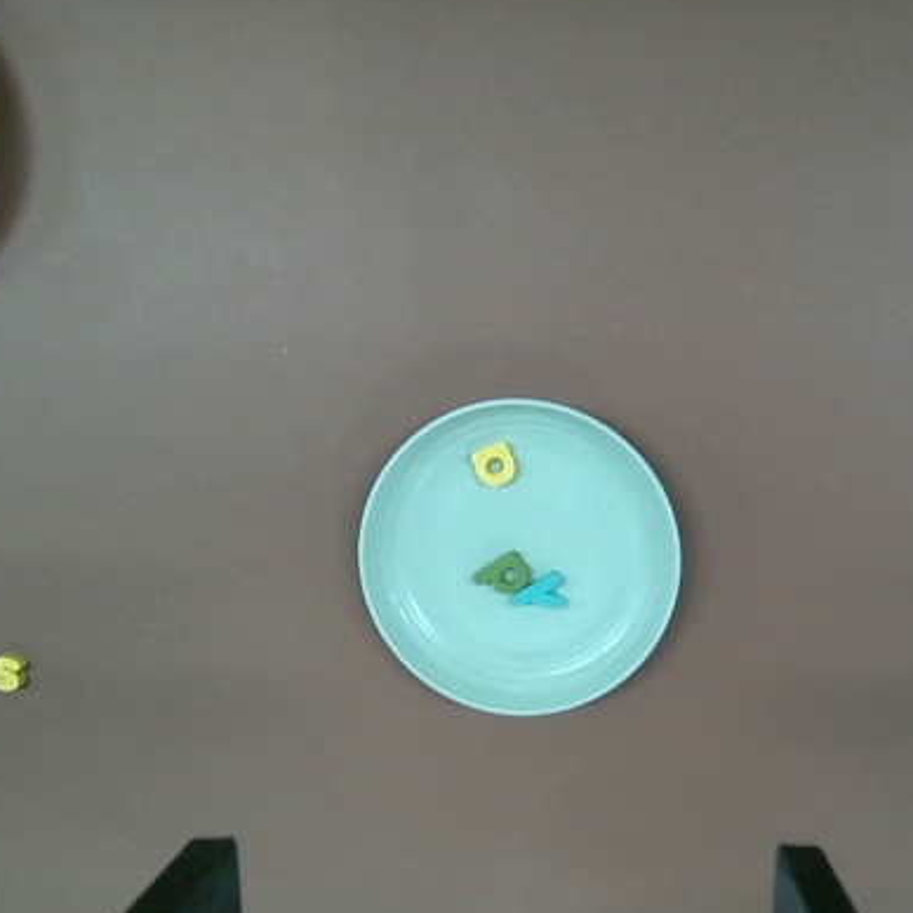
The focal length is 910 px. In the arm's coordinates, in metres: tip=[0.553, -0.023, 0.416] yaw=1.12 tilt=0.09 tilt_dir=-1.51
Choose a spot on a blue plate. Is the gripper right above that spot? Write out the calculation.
Blue plate: pixel (582, 511)
Spot straight below the gripper: (601, 524)
Gap right in the picture ≈ -0.012 m
Gap up in the picture ≈ 0.008 m
Picture right, in the arm's axes = (cos(yaw), sin(yaw)) = (cos(1.12), sin(1.12)) = (0.436, 0.900)
Picture up, in the arm's axes = (-sin(yaw), cos(yaw)) = (-0.900, 0.436)
Move = gap right * picture right + gap up * picture up = -0.012 * (0.436, 0.900) + 0.008 * (-0.900, 0.436) = (-0.012, -0.007) m
Target = tip + move = (0.553, -0.023) + (-0.012, -0.007) = (0.541, -0.030) m
Distance to move = sqrt((-0.012)^2 + (-0.007)^2) = 0.014 m
Lined up (within 0.02 m)? 0.014 < 0.02, so yes
